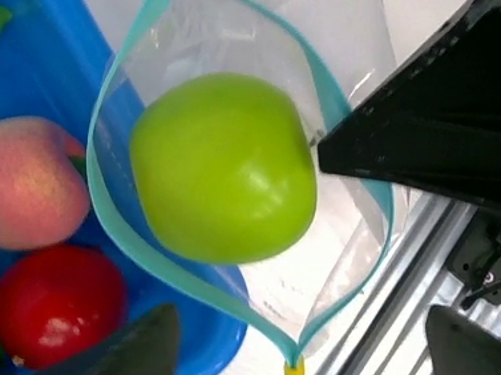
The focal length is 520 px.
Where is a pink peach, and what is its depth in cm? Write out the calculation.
Position in the image: (23, 197)
Edge pixels: (13, 119), (29, 248)
Span in the image = √((29 − 13)² + (248 − 119)²) = 130 px
Actual span ≈ 7.3 cm
Distance = focal length × actual span / span in the image = 520 × 7.3 / 130 = 29.2 cm
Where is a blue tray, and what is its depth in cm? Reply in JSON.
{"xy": [43, 68], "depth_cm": 32.6}
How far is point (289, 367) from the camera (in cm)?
23.0
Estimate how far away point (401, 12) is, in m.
0.429
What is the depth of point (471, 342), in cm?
11.2
